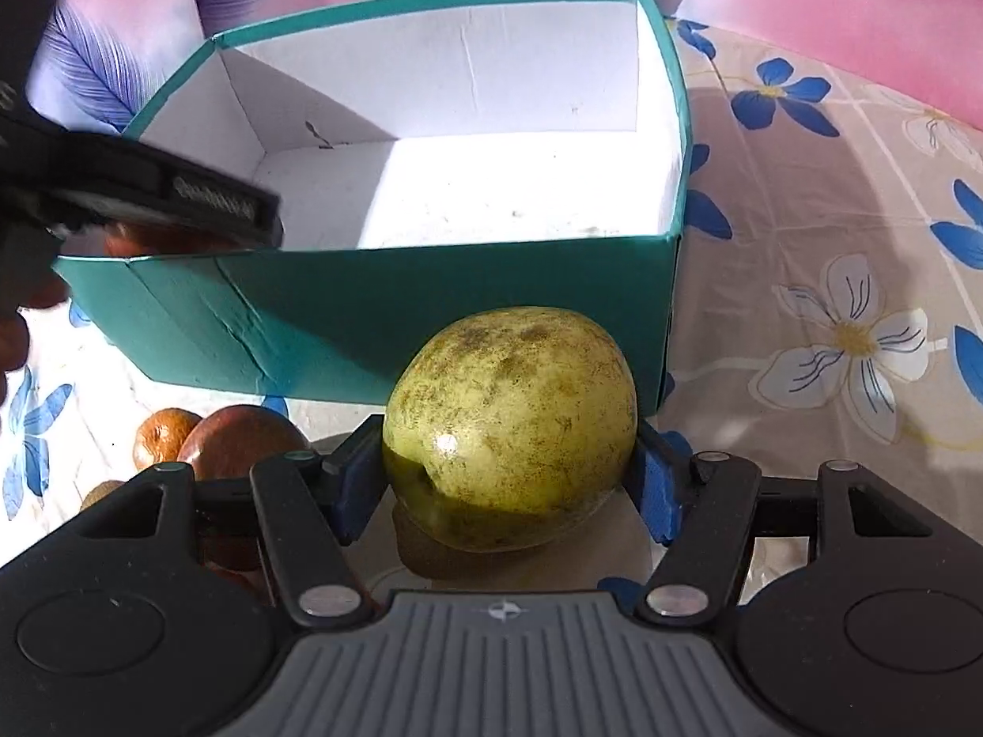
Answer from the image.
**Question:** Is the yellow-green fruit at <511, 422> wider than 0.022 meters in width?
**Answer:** Yep.

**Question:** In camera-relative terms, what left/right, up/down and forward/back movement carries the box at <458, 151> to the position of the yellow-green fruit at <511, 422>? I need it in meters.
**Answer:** 0.031 right, 0.113 down and 0.271 back

